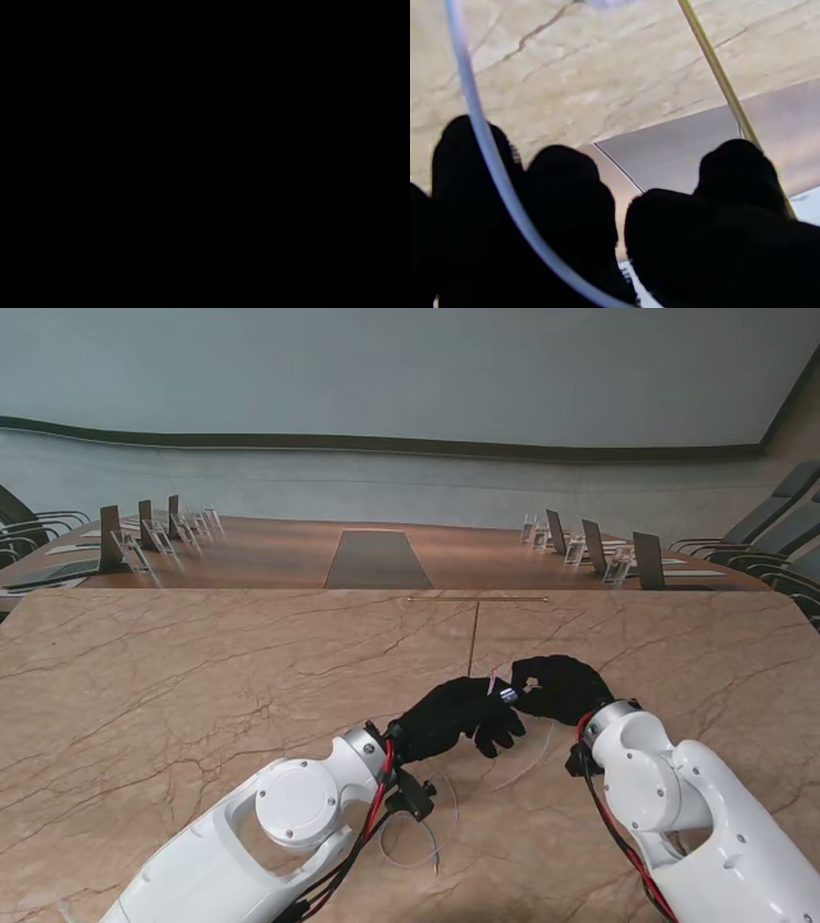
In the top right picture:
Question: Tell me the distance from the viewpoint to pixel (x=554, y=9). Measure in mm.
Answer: 260 millimetres.

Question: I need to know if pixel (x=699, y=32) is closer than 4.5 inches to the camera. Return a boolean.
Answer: False

